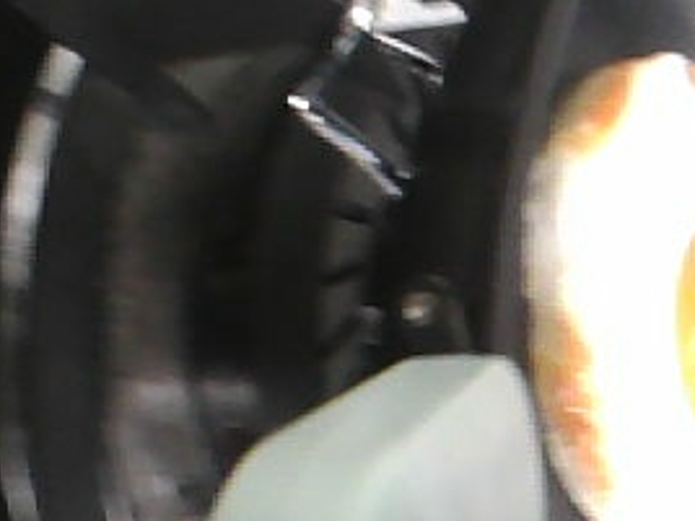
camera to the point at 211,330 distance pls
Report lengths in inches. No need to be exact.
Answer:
8 inches
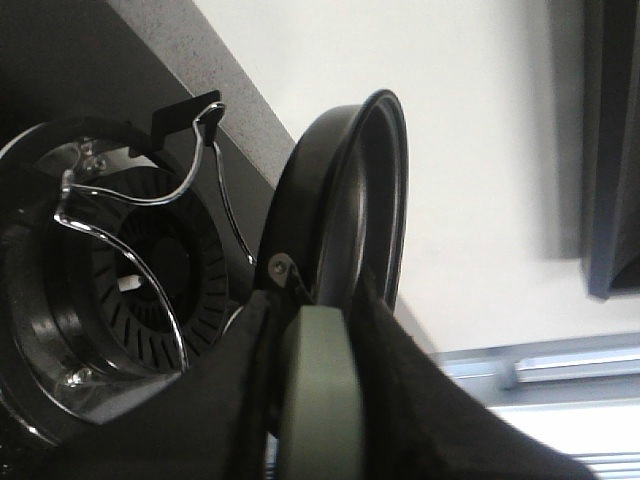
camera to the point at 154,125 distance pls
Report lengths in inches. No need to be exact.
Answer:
12 inches
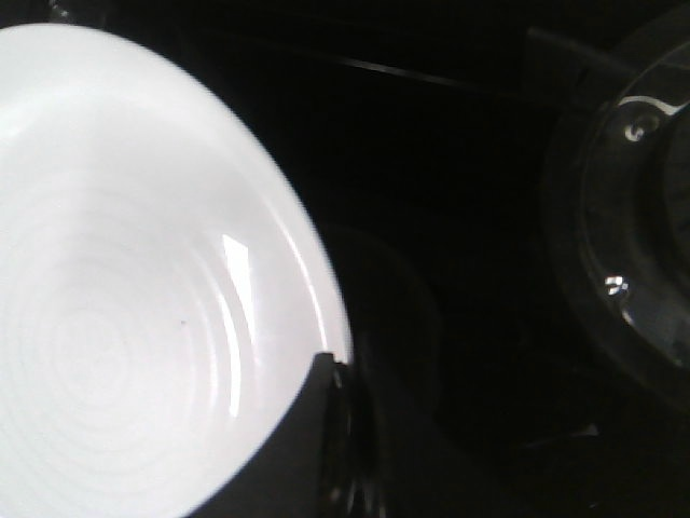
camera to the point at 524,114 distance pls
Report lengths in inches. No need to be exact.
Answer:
9 inches
